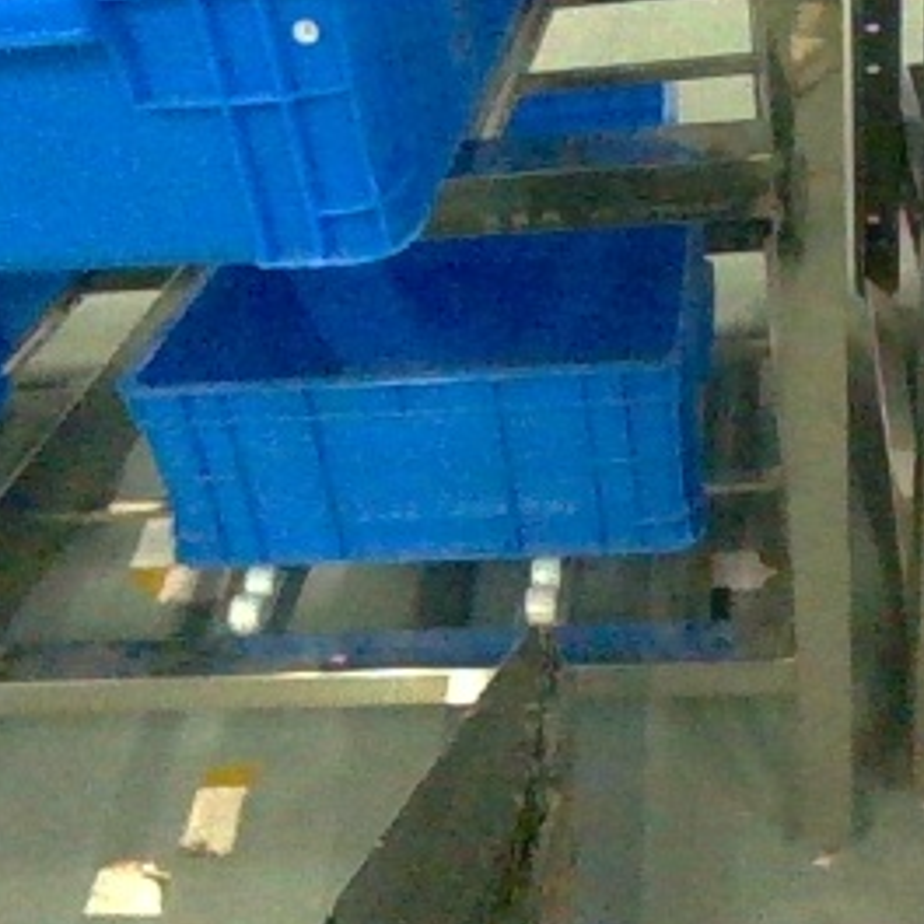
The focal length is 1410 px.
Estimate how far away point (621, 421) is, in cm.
100.3
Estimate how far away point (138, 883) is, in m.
1.191
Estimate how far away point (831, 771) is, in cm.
104.1
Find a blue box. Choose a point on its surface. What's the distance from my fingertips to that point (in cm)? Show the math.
Where the fingertips would meet: at (739, 642), depth ≈ 10.1 cm
Blue box: at (470, 397), depth ≈ 99.9 cm
Forward = object depth - fingertip depth = 99.9 - 10.1 = 89.8 cm
Right of the fingertips ≈ -11.1 cm
Down from the fingertips ≈ 2.9 cm
Straight-line distance = √(forward² + right² + down²) = √(89.8² + (-11.1)² + 2.9²) = 90.5 cm
